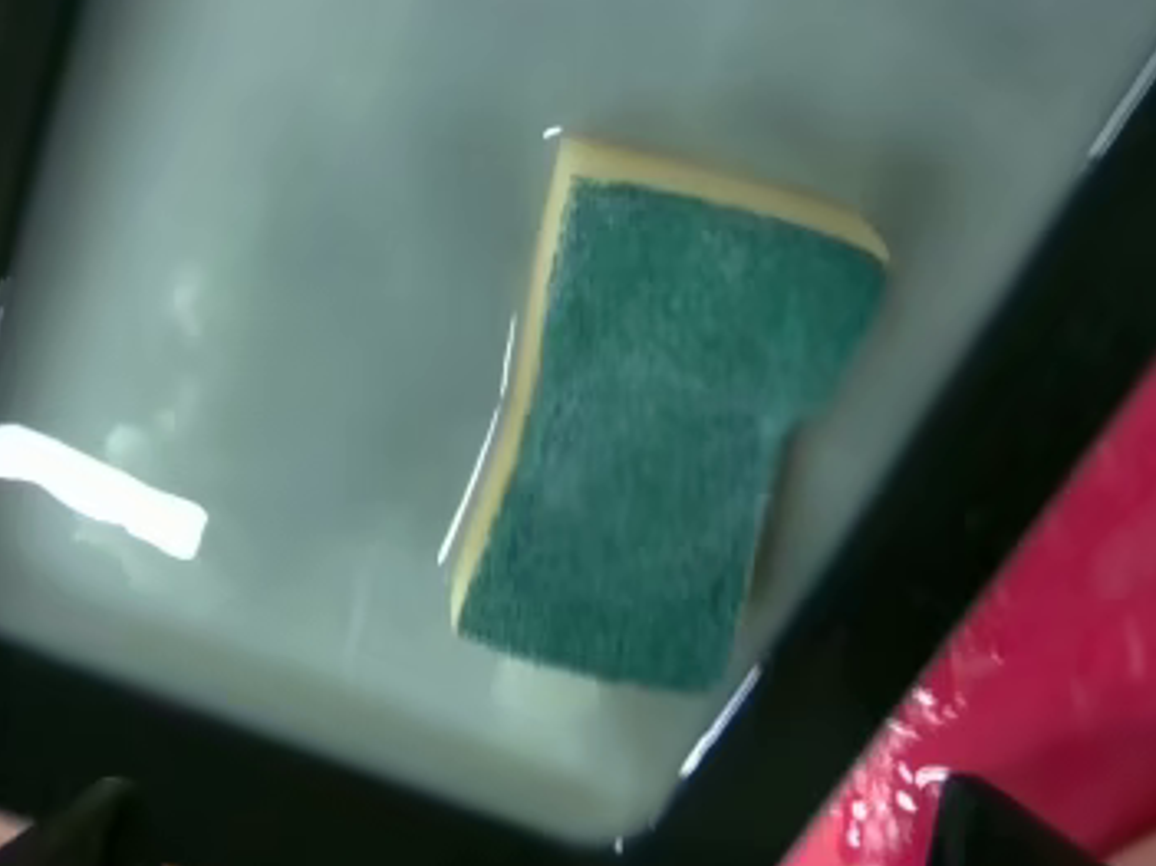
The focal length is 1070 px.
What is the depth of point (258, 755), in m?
0.240
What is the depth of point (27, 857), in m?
0.076
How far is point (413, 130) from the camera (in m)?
0.188
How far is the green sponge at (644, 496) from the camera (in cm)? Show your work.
Physical size ≈ 9.4 cm
Edges: (598, 676), (727, 175)
Apparent size = sqrt((727 - 598)^2 + (676 - 175)^2) = 517 px
Depth = focal length * physical size / apparent size = 1070 * 9.4 / 517 = 19.5 cm
